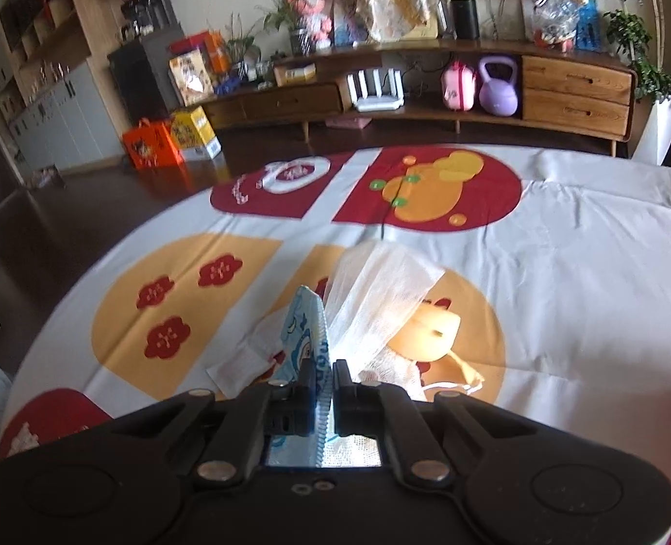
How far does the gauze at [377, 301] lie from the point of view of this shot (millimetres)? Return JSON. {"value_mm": 242}
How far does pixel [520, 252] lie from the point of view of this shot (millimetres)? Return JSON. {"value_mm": 322}
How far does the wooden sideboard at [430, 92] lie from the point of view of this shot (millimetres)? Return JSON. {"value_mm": 1618}
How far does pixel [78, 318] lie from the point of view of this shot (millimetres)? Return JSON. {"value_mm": 386}
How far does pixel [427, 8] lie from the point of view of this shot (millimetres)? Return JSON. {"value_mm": 1281}
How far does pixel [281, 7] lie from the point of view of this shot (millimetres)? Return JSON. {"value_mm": 1575}
